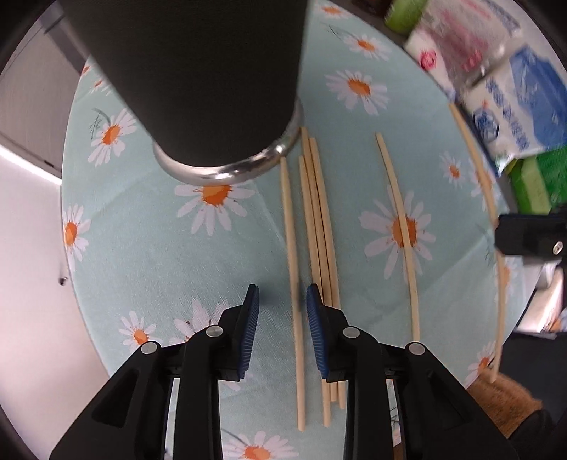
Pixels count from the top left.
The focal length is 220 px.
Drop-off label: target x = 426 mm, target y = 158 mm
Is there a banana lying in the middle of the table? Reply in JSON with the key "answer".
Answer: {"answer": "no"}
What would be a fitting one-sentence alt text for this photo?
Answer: A robot gripper hovers near thin wooden sticks and a dark cylindrical container on a flowery tablecloth.
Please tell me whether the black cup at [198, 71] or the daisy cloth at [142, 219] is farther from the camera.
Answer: The daisy cloth
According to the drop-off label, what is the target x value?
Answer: The target x value is 426 mm.
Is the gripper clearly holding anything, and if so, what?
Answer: Nothing clearly held
